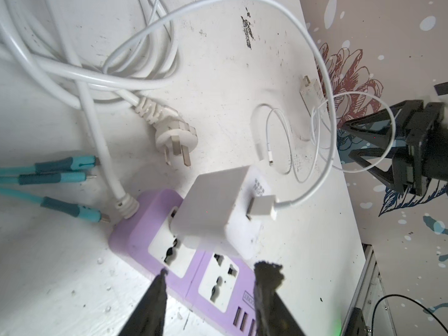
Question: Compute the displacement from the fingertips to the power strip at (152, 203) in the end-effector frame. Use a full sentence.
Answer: Getting the fingertips onto the power strip at (152, 203) requires moving 3.6 centimetres to the left, 0.3 centimetres up and 5.2 centimetres forward.

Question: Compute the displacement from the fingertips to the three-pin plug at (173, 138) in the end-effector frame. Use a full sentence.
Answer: Getting the fingertips onto the three-pin plug at (173, 138) requires moving 2.6 centimetres to the left, 3.0 centimetres up and 9.4 centimetres forward.

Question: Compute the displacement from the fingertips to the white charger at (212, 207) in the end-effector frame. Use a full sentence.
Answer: Getting the fingertips onto the white charger at (212, 207) requires moving 0.3 centimetres to the right, 1.1 centimetres up and 3.8 centimetres forward.

